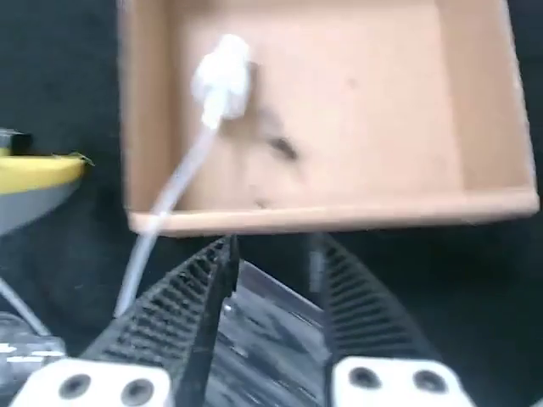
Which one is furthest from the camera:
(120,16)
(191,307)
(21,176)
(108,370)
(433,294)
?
(120,16)

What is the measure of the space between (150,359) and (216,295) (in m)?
0.03

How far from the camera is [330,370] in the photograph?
8.1cm

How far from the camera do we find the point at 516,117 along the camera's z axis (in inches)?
5.97

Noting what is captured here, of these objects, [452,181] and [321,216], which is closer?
[321,216]

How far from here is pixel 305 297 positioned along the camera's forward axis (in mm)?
191

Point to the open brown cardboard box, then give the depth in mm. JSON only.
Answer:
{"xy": [382, 102], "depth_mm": 199}

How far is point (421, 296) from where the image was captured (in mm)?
185

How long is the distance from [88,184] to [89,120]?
0.120 feet

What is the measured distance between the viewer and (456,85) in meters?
0.19

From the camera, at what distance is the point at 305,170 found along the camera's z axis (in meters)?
0.20

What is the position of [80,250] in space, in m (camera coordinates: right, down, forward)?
(-0.100, 0.028, 0.208)

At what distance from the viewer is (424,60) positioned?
20.0cm

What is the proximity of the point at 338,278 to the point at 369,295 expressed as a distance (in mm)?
11

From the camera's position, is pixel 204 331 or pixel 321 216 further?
pixel 321 216

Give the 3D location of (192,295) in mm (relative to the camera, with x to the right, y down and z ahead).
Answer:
(-20, 26, 103)

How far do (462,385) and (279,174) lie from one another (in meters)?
0.13

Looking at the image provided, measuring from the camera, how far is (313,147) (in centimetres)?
20.0
